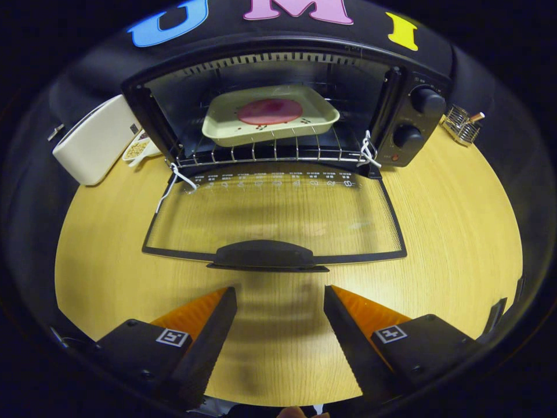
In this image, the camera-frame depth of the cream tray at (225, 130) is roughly 7.2 inches.
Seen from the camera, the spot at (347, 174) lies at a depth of 9.8 inches.
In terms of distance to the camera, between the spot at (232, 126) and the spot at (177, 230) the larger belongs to the spot at (177, 230).
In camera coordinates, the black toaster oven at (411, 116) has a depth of 5.5 inches.
